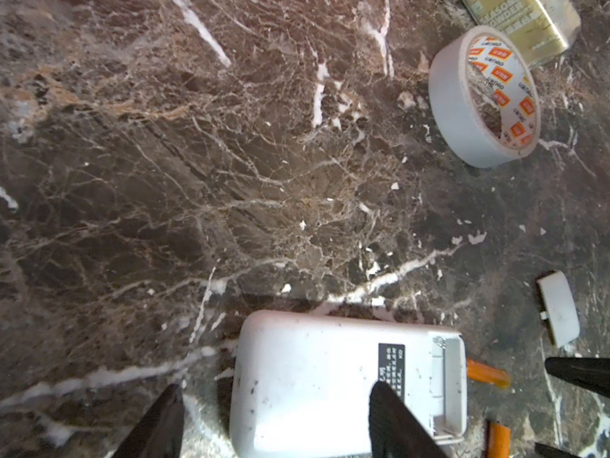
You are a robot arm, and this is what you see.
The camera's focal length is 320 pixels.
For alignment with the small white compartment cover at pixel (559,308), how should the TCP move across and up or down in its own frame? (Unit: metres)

To center the small white compartment cover at pixel (559,308) on the tool axis, the gripper moves 0.222 m to the right and 0.084 m down.

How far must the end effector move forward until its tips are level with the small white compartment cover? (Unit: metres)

0.128 m ahead.

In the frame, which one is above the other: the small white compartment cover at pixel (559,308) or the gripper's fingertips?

The small white compartment cover at pixel (559,308) appears above the gripper's fingertips in the frame.

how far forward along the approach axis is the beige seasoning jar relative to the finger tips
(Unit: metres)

It's 0.216 m.

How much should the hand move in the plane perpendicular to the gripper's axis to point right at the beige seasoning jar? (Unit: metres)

It needs 0.187 m to the right and 0.112 m up.

